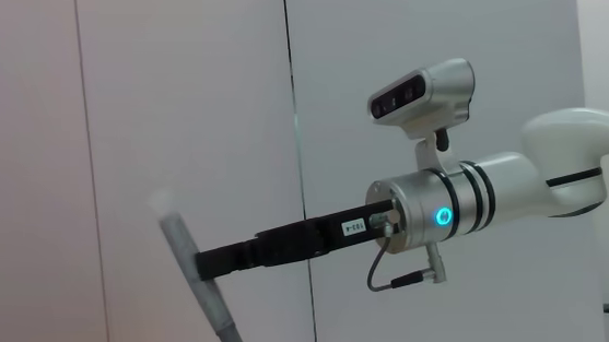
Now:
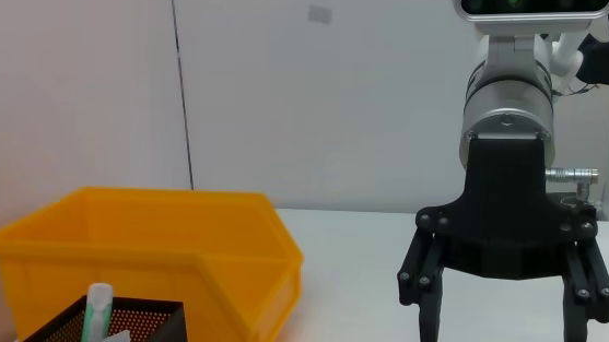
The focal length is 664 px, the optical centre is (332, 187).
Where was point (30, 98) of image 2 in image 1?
[173, 275]
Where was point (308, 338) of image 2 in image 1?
out of view
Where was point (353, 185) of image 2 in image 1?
out of view
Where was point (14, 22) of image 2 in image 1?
[165, 211]
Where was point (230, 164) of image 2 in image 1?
[353, 336]
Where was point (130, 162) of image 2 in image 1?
[258, 333]
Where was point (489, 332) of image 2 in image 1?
out of view
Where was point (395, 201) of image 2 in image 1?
out of view
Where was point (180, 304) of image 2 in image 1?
out of view
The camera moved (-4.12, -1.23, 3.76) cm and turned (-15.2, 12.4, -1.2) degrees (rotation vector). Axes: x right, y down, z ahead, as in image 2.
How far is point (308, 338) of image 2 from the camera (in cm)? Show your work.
Match in image 1: out of view, so can't triangulate
Depth ≈ 58.2 cm
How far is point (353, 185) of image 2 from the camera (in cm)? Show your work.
Match in image 1: out of view, so can't triangulate
Depth ≈ 92.8 cm
